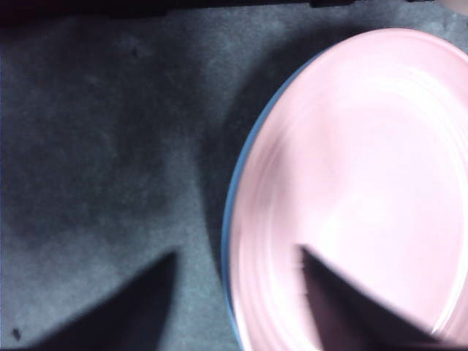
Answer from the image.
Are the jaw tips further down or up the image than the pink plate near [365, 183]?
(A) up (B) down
B
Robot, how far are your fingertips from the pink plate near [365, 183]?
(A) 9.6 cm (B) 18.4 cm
A
